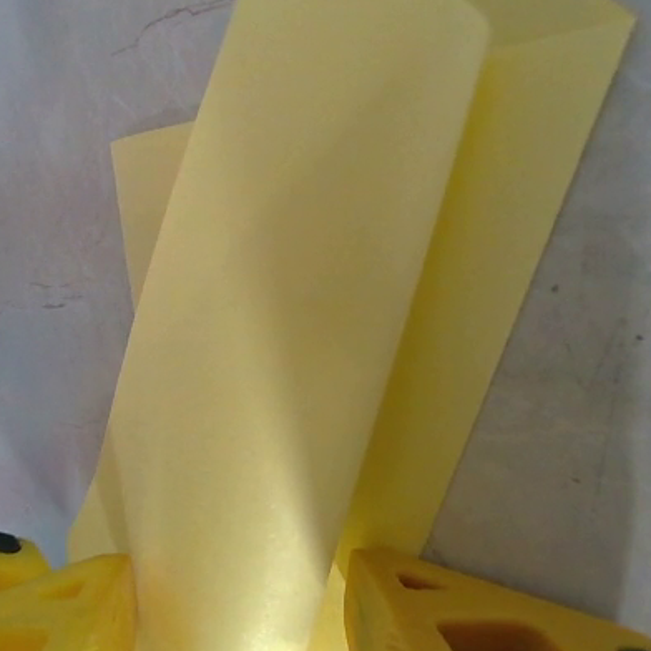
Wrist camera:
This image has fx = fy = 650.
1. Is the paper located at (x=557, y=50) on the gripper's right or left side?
right
